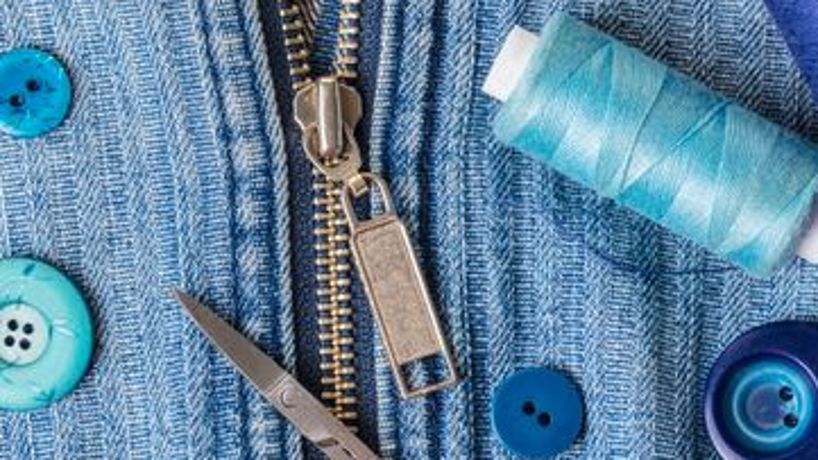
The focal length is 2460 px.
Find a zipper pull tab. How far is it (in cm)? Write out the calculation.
Position in the image: (375, 236)
Edge pixels: (316, 80), (436, 390)
Size in the image = √((436 - 316)² + (390 - 80)²) = 332 px
Physical size ≈ 5.4 cm
Depth = focal length × physical size / size in the image = 2460 × 5.4 / 332 = 40.0 cm
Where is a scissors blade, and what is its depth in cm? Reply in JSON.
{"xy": [325, 429], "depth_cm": 39.5}
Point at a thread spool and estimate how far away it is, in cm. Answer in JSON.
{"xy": [662, 146], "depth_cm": 38.4}
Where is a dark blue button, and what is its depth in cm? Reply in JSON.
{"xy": [789, 406], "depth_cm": 40.0}
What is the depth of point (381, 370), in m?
0.40
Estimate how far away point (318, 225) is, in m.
0.40
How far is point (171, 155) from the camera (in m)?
0.40
